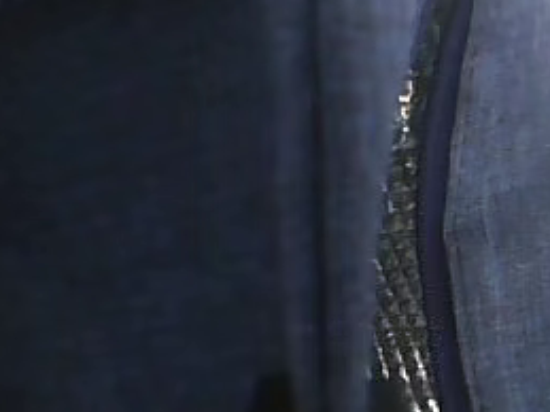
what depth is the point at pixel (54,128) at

The depth is 115 millimeters.

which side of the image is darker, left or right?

the left side

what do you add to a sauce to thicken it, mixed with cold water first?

cornstarch

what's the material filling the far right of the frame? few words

blue woven fabric

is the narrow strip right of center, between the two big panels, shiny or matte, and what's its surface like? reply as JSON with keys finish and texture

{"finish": "shiny", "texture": "bumpy, with rows of glints"}

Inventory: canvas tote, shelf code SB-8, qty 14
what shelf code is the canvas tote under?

SB-8

